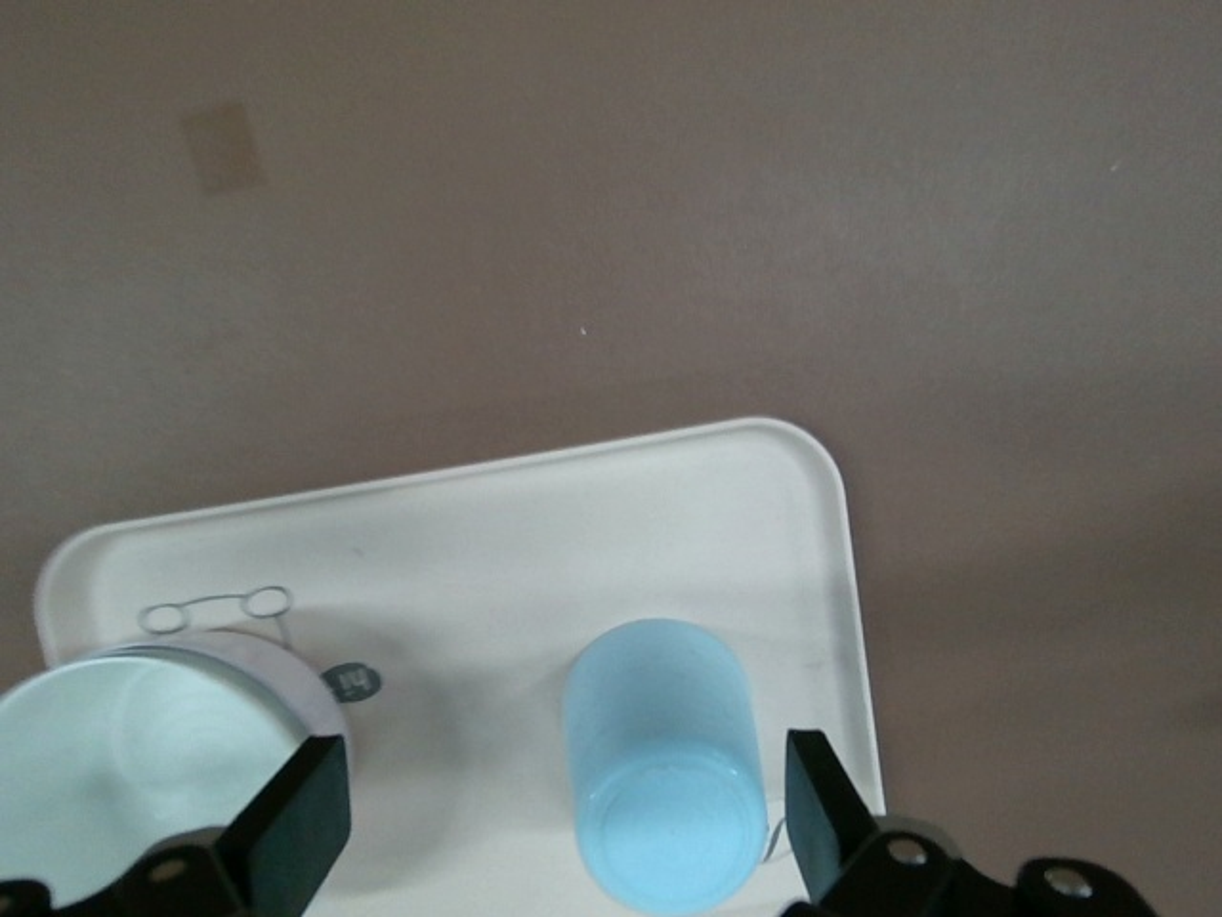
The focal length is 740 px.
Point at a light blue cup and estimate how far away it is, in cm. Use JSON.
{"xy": [663, 784], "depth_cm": 20.8}
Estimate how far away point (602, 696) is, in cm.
25.0
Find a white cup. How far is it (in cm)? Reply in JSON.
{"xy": [115, 767], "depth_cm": 27.5}
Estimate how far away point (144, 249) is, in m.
0.271
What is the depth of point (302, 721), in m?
0.244
